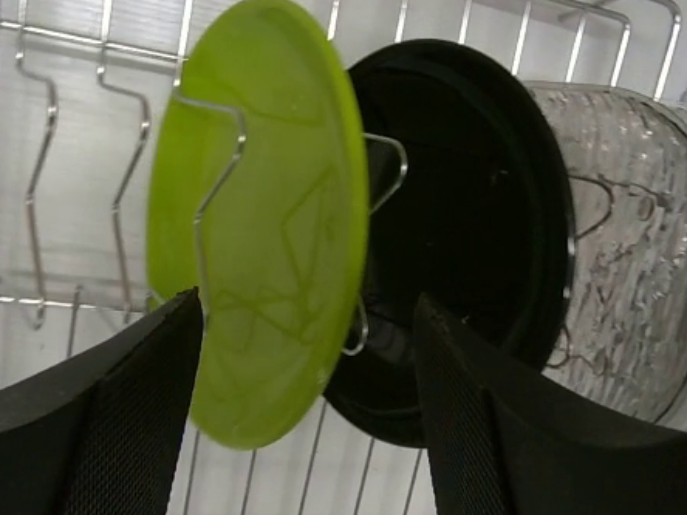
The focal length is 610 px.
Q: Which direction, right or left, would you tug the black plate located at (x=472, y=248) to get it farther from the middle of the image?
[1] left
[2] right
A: [2]
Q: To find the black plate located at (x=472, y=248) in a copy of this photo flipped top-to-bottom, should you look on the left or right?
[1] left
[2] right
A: [2]
